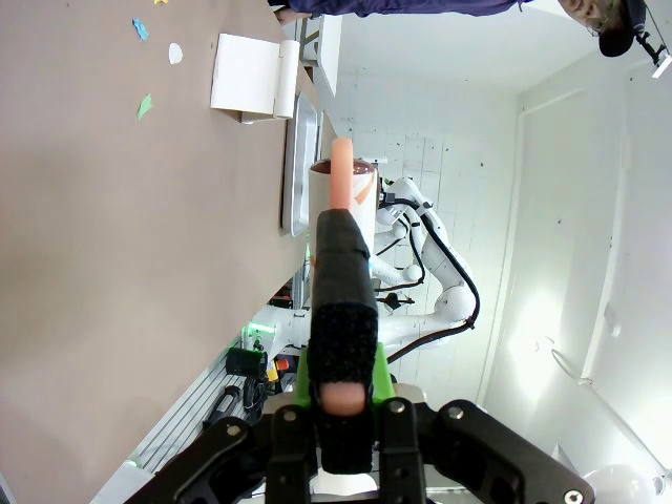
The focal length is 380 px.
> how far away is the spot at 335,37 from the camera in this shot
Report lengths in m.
1.523 metres.
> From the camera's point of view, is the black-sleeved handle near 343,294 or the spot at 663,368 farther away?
The spot at 663,368.
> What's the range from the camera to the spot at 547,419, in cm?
256.8 centimetres.
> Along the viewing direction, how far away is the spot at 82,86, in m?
0.199 metres.
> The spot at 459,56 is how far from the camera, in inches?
116.1 inches.
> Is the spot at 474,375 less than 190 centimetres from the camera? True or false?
False.
